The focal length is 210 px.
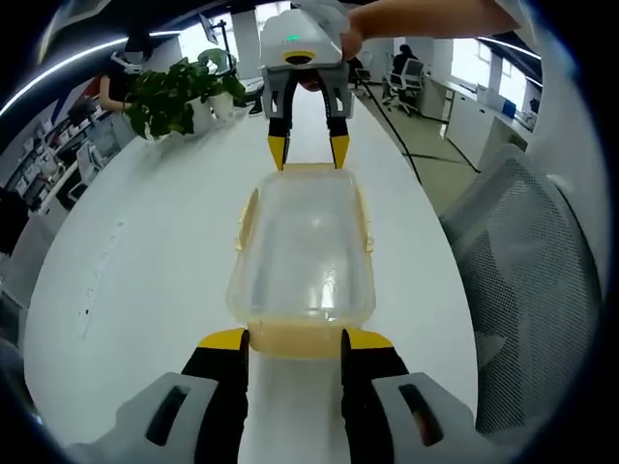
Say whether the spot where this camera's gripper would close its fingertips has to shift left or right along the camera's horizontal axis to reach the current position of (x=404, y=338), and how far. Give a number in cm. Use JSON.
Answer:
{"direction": "right", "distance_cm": 10.4}

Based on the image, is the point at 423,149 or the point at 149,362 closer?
the point at 149,362

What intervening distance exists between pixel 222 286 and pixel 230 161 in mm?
286

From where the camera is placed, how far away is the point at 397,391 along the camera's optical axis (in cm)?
5.2

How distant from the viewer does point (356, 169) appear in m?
0.343

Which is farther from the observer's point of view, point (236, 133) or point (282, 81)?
point (236, 133)

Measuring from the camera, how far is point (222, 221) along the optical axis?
0.943 feet

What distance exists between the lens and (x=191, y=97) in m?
0.407

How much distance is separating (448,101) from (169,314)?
340.1 centimetres

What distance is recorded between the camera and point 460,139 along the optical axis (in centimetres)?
169.7

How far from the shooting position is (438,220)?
260 mm

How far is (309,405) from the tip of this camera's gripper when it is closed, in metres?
0.105

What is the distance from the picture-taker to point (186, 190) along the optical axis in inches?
13.82

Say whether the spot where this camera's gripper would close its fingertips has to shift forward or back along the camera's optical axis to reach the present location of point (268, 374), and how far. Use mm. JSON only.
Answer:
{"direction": "forward", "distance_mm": 35}

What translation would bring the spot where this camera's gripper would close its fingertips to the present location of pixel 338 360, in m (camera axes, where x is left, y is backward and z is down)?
(-0.035, -0.040, 0.067)

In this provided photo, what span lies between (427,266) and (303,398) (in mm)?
203

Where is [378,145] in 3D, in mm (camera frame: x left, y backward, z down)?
(-165, -402, -197)

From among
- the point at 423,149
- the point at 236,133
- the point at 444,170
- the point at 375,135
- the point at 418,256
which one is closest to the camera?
the point at 418,256

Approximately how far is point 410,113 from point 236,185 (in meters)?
3.333

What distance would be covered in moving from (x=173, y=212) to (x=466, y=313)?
1.543 ft

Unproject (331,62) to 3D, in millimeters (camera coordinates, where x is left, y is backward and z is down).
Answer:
(-27, -149, -172)

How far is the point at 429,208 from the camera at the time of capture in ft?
0.909

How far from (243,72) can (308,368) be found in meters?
4.189

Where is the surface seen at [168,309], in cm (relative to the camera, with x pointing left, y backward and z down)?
(16.8, -20.3, 9.4)

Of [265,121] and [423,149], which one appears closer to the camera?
[265,121]

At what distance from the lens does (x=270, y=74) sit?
6.75 inches

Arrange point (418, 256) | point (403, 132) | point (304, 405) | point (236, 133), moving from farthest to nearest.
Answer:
point (403, 132)
point (236, 133)
point (418, 256)
point (304, 405)
